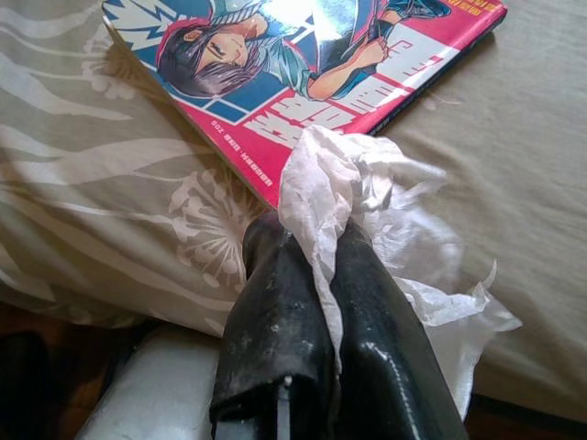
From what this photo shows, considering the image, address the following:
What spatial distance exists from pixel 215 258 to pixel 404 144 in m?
0.131

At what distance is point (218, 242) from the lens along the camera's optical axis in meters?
0.205

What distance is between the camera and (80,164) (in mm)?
203

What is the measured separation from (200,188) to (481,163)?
172mm

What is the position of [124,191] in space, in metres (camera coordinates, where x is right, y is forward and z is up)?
(-0.093, 0.204, 0.015)

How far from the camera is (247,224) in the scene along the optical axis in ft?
0.673

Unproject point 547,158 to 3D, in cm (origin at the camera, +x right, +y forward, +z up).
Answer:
(16.5, 23.8, 3.9)

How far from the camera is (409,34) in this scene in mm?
233

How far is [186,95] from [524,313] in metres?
0.231

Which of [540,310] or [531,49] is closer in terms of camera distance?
[540,310]

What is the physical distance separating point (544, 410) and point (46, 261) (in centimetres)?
31.8

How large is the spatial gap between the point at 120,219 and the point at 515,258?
0.230m

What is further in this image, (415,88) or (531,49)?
(531,49)

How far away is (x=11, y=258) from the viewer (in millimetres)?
215

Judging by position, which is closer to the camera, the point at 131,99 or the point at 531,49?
the point at 131,99

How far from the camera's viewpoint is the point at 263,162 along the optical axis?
201 mm

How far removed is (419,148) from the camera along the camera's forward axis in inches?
8.88

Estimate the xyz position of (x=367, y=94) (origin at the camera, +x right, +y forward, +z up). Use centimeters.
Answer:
(4.4, 21.9, 7.4)

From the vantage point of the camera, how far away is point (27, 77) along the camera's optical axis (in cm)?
20.7

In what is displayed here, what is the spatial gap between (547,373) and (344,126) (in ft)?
0.628

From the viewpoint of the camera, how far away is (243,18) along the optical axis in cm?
21.8
